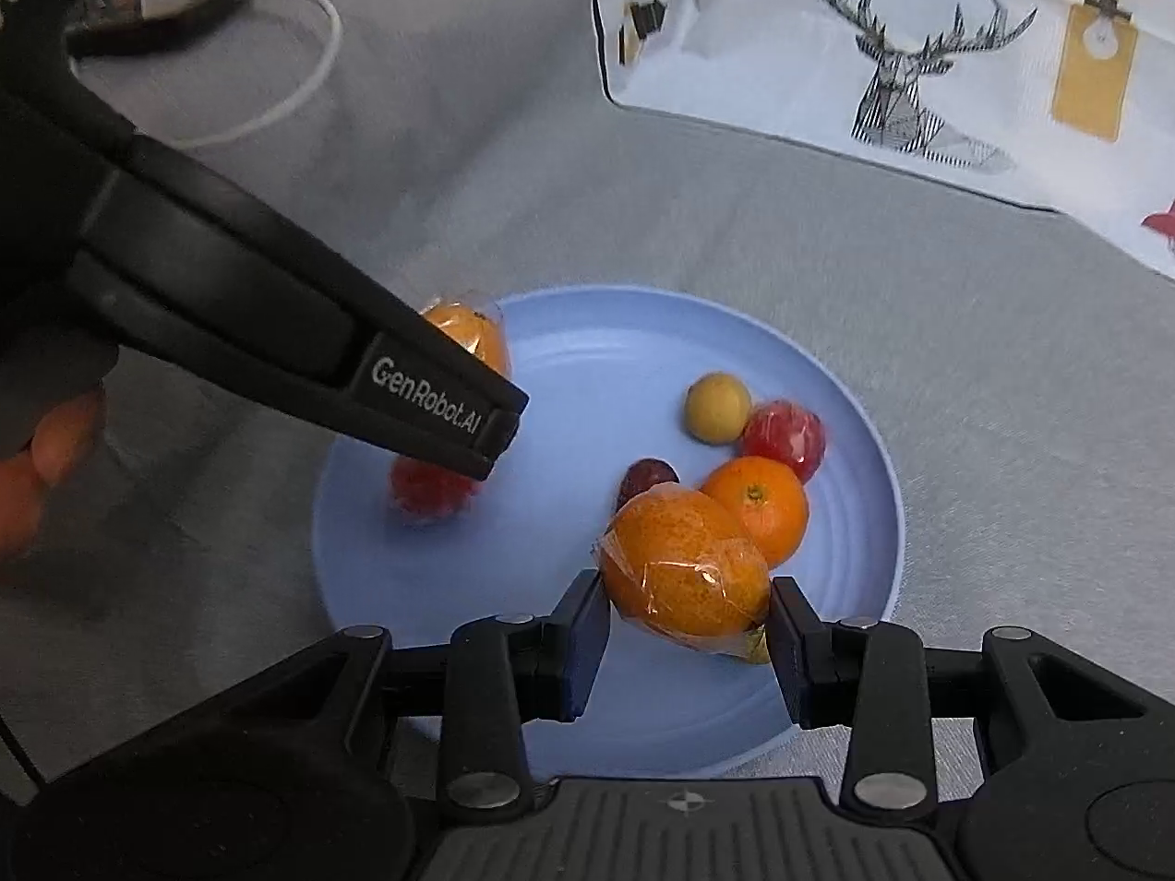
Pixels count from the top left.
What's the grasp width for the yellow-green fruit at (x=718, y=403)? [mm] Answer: 24 mm
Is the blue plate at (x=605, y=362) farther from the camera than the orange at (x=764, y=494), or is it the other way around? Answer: The blue plate
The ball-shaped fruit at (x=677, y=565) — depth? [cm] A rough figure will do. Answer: 12 cm
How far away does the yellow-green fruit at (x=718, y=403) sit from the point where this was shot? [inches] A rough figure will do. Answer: 10 in
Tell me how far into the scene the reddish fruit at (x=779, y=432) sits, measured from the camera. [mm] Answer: 243 mm
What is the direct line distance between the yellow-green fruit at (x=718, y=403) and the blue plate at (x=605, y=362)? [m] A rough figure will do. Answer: 0.06 m
